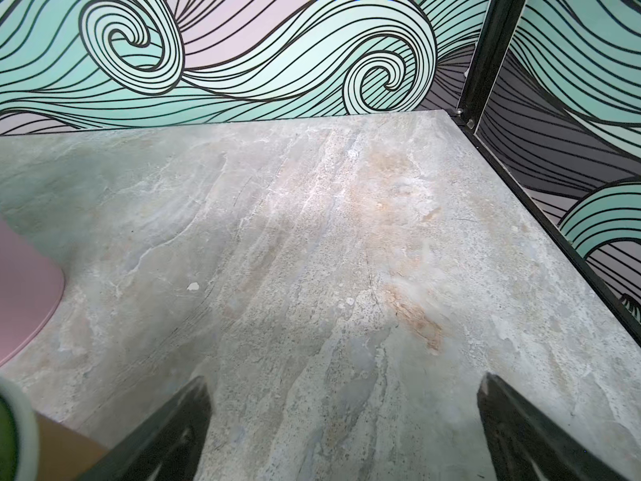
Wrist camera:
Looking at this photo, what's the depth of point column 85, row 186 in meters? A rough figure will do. 0.31
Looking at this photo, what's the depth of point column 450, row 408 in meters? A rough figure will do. 0.16
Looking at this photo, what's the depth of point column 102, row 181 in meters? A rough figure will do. 0.31
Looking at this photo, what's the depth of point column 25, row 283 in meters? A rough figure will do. 0.21
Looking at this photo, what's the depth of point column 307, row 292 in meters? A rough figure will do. 0.21
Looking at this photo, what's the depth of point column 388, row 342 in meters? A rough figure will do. 0.18
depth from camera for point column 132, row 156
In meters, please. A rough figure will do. 0.34
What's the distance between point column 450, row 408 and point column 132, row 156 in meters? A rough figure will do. 0.40
